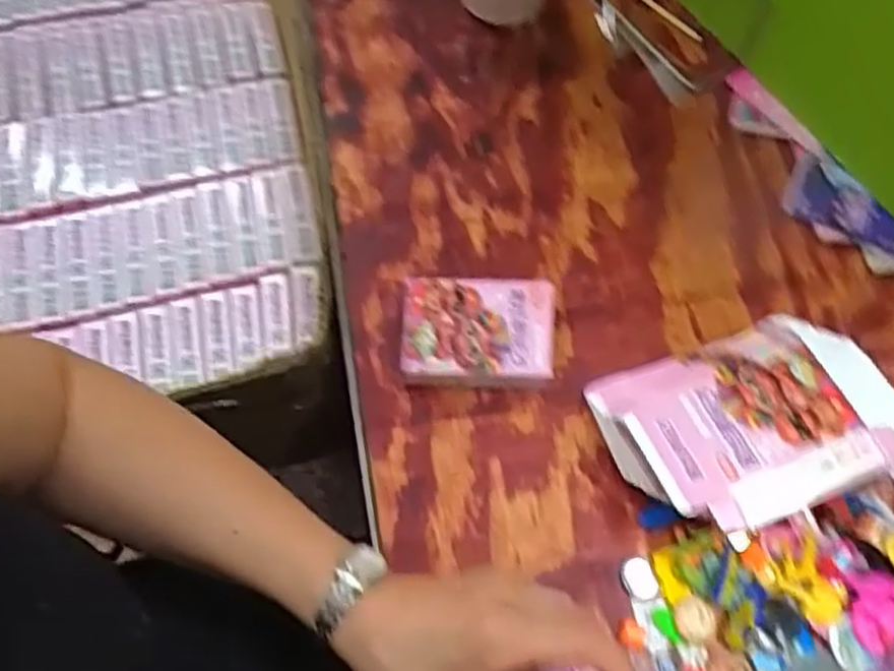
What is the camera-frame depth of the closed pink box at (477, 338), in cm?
51.7
